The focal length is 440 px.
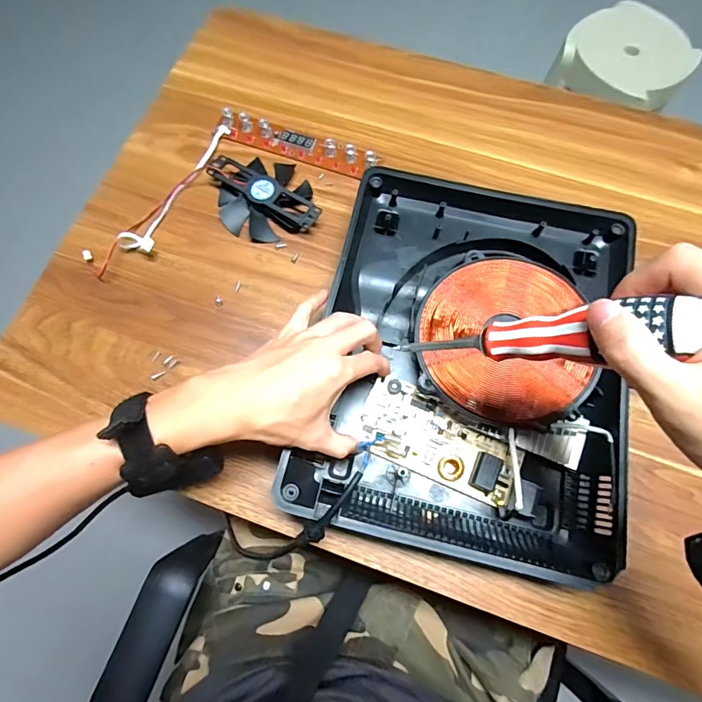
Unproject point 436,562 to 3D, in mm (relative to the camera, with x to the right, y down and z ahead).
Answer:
(74, 183, 382)

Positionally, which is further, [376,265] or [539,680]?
[539,680]

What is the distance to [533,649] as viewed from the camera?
51.4 centimetres

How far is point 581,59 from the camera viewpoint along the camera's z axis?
3.267ft

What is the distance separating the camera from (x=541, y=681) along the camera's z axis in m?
0.53

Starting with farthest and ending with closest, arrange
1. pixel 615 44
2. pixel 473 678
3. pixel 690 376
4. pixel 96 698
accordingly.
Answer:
pixel 615 44, pixel 473 678, pixel 96 698, pixel 690 376

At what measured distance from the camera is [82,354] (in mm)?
451

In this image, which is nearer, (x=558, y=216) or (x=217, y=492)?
(x=217, y=492)

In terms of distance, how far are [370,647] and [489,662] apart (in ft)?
0.44

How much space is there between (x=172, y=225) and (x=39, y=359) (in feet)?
0.64

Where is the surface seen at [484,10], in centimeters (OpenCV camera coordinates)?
(61.8, -157.6, 204.3)

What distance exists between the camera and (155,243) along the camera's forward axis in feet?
1.58

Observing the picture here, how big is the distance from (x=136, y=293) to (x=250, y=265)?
0.13 metres

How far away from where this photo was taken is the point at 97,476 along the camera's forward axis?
0.949 ft

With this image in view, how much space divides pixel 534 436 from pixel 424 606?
0.915 feet

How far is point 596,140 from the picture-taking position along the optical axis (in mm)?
558

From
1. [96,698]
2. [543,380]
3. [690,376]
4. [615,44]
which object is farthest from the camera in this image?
[615,44]

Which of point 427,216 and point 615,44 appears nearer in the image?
point 427,216

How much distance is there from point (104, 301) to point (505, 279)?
0.41 metres

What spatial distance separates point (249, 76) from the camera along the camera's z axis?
22.76 inches

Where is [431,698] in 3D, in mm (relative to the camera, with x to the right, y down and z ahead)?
(89, 383, 485)

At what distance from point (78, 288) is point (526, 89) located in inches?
23.13

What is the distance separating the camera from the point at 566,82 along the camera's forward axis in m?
1.03
